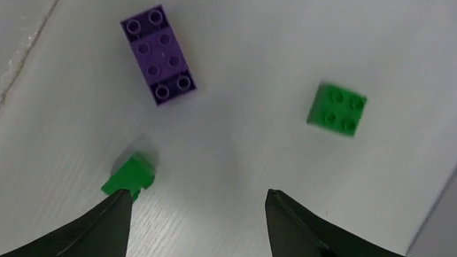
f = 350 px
(1) If the image were spun a whole turn in its own plane, would the purple lego at x=151, y=36 lie to the right or left of the green lego at x=337, y=106?
Solution: Left
(2) From the camera's view, can you rule out the green lego at x=337, y=106 being to the left of the purple lego at x=151, y=36?
Solution: Yes
